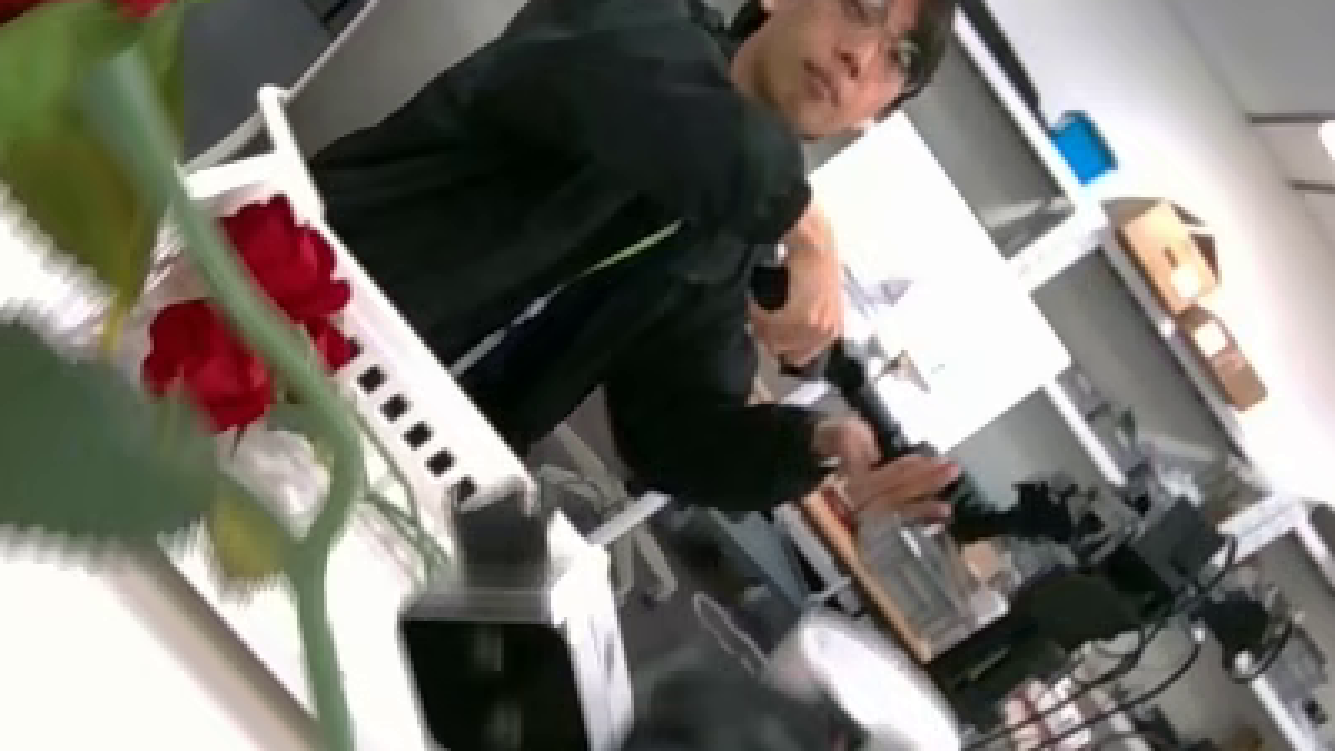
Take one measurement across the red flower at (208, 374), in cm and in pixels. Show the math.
Actual span ≈ 9.1 cm
Endpoints: (153, 320), (255, 421)
Span in pixels = √((255 - 153)² + (421 - 320)²) = 144 px
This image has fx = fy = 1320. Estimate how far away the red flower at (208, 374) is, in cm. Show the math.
Distance from the camera = focal length · actual span / span in pixels = 1320 · 9.1 / 144 = 83.4 cm
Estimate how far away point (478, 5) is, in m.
1.736
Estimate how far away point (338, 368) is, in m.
0.883
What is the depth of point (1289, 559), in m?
4.451
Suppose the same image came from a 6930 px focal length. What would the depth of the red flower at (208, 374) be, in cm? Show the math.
Distance from the camera = focal length · actual span / span in pixels = 6930 · 9.1 / 144 = 437.9 cm
